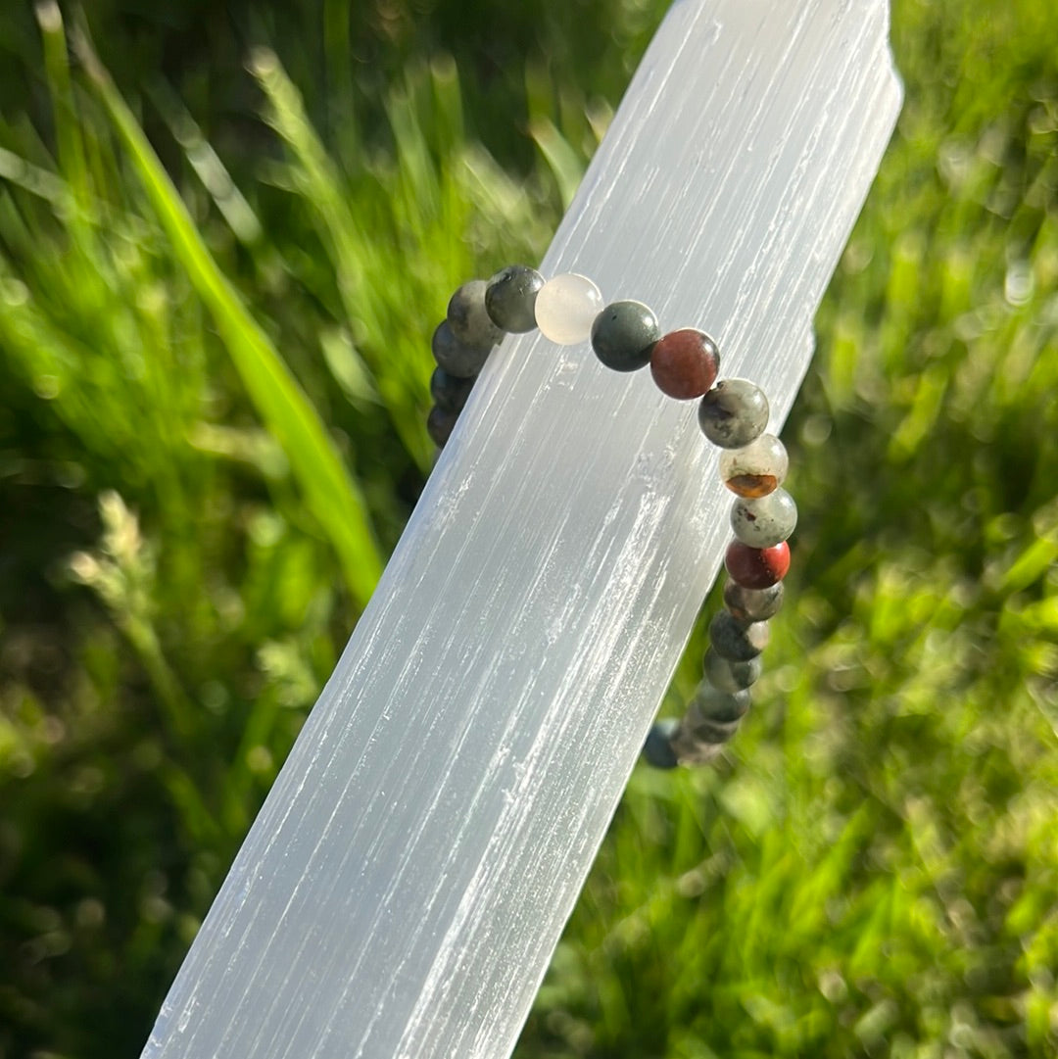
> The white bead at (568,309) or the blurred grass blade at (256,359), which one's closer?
The white bead
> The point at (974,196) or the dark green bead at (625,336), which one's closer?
The dark green bead at (625,336)
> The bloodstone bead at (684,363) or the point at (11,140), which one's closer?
The bloodstone bead at (684,363)
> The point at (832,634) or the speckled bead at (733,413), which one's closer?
The speckled bead at (733,413)
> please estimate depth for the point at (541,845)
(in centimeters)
17.9 cm
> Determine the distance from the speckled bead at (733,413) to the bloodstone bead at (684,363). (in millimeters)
8 mm
